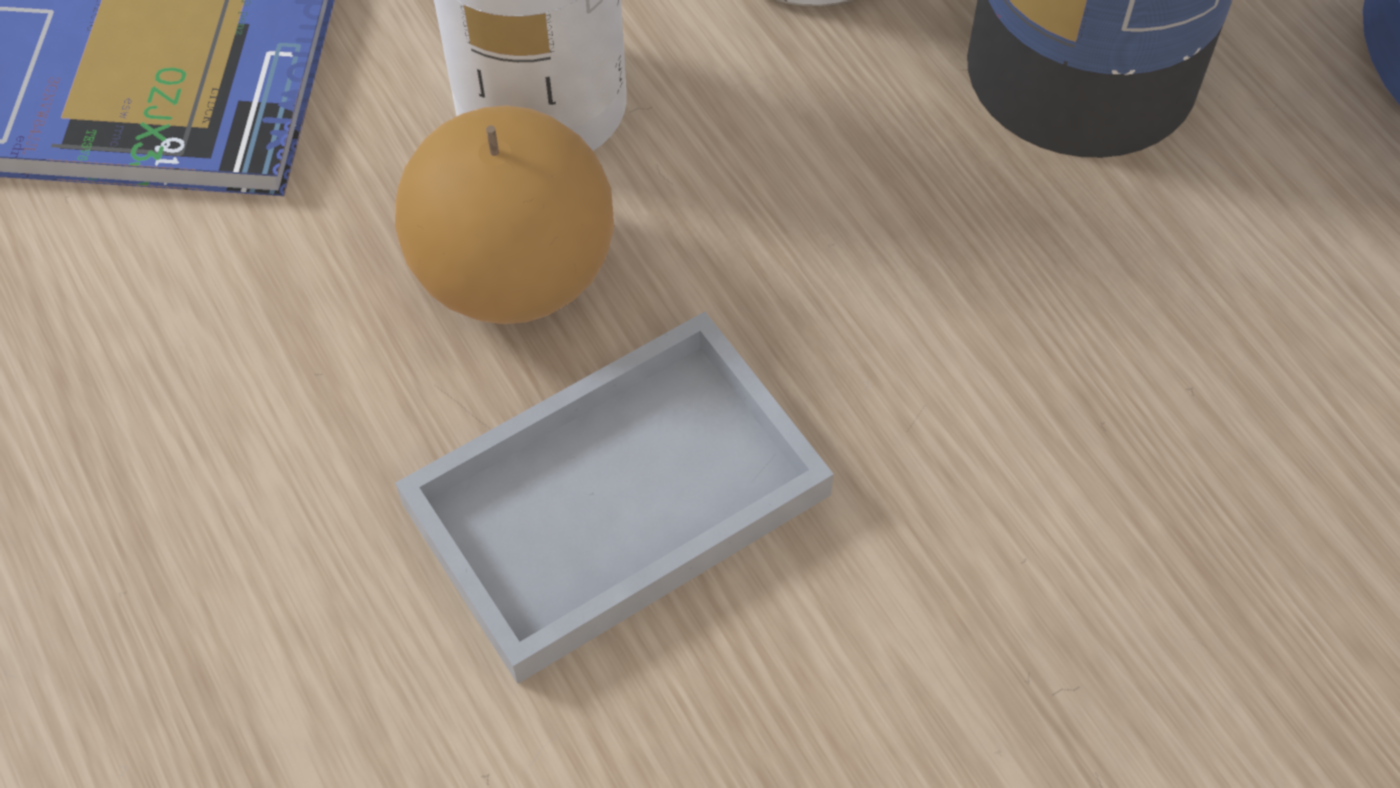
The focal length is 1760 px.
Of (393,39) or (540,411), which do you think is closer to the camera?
(540,411)

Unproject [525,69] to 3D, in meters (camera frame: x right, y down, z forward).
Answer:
(-0.051, -0.096, 0.518)

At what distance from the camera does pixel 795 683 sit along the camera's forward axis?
46.9 centimetres

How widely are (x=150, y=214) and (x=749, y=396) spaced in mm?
200

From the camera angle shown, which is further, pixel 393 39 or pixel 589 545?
pixel 393 39

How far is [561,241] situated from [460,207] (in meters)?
0.029

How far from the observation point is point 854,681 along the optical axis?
470 mm

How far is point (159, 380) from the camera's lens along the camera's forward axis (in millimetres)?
518

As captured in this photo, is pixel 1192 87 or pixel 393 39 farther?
pixel 393 39

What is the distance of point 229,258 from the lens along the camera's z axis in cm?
54.1

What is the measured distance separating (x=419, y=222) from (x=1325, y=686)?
0.276 metres

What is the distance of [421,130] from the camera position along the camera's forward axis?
0.566 m

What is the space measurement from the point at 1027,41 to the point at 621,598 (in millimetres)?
209

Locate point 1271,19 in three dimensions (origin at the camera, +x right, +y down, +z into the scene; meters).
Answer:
(0.191, -0.125, 0.588)

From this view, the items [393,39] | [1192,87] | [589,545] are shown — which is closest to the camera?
[589,545]

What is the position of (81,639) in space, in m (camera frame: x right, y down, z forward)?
(-0.168, 0.067, 0.477)

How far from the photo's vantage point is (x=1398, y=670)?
47.0cm

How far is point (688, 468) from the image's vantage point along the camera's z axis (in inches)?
19.65

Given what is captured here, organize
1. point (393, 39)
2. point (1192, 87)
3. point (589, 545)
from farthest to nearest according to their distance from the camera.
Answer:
point (393, 39) > point (1192, 87) > point (589, 545)

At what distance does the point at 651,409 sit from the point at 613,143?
0.332 feet

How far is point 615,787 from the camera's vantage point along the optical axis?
45.5 centimetres

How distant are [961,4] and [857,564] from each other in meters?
0.212

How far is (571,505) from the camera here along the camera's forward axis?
0.493m
